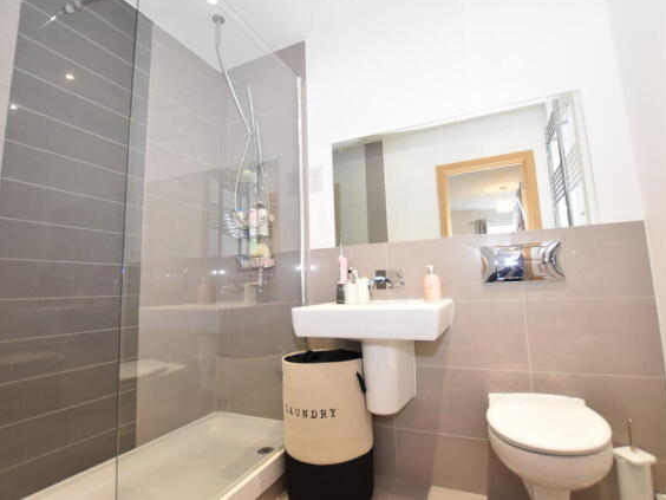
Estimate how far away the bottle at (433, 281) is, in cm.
145.0
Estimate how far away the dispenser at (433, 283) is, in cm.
145.0
